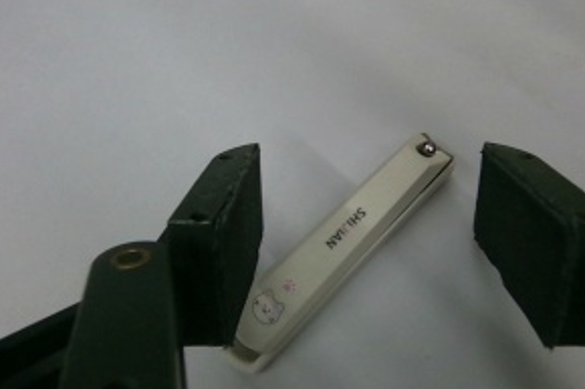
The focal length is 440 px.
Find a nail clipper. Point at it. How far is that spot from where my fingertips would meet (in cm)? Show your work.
Where the fingertips would meet: pixel (366, 174), depth ≈ 11.2 cm
Nail clipper: pixel (343, 256), depth ≈ 9.6 cm
Ahead = object depth - fingertip depth = 9.6 - 11.2 = -1.6 cm
Right of the fingertips ≈ -0.6 cm
Down from the fingertips ≈ 1.7 cm
Total distance = √(ahead² + right² + down²) = √((-1.6)² + (-0.6)² + 1.7²) = 2.4 cm
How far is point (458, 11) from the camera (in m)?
0.143
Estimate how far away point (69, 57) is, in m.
0.139
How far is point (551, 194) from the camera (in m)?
0.072
